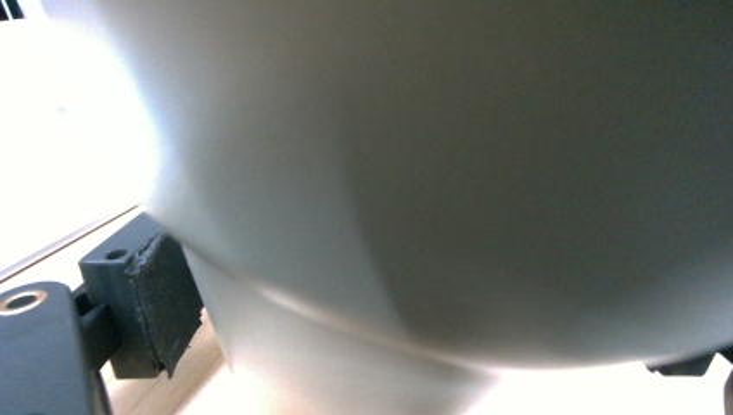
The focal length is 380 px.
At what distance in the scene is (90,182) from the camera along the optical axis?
0.170 m

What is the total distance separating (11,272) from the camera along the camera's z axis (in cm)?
13.9

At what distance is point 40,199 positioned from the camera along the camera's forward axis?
0.518 feet

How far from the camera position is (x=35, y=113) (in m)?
0.204

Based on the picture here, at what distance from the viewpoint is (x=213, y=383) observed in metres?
0.124

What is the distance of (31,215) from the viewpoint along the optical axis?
0.151 meters

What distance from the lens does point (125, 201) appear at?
0.565 ft

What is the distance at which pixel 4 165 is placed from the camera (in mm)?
169
